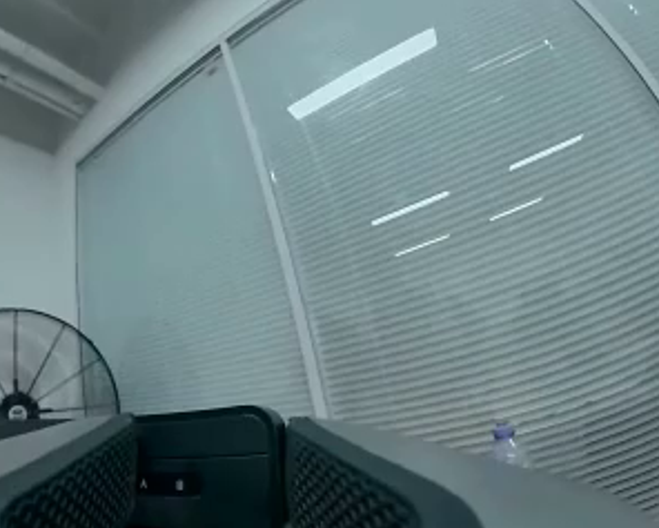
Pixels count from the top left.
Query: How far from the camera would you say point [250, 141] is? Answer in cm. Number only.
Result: 103.0
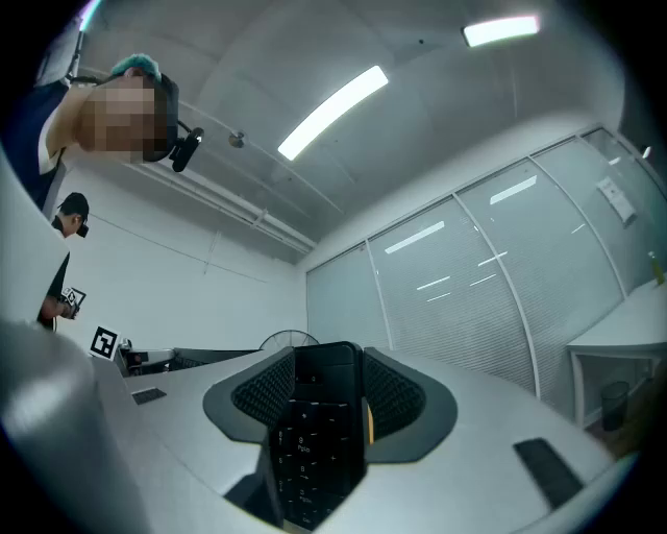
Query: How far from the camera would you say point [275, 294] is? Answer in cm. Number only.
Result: 199.9
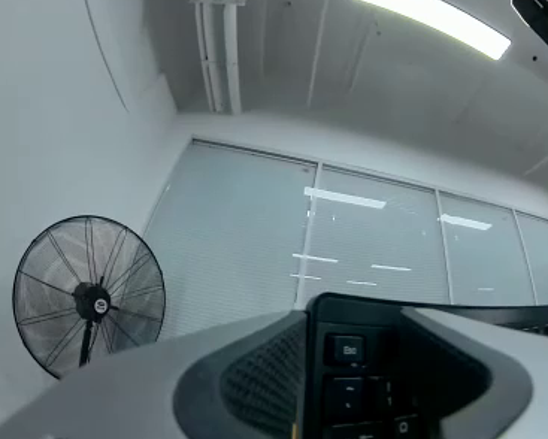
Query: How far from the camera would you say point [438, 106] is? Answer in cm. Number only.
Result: 189.9
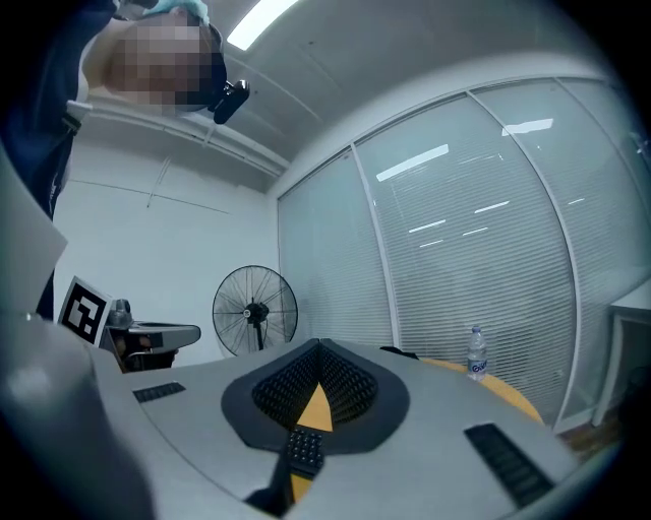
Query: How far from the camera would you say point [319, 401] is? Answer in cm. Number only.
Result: 41.6
